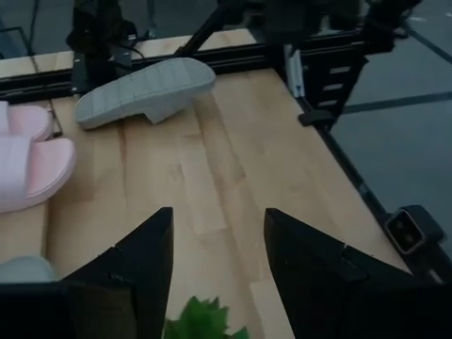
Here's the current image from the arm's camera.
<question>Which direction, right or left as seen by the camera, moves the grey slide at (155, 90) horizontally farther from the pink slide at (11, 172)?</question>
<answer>right</answer>
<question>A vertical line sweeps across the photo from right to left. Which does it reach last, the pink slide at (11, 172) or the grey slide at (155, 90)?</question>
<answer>the pink slide</answer>
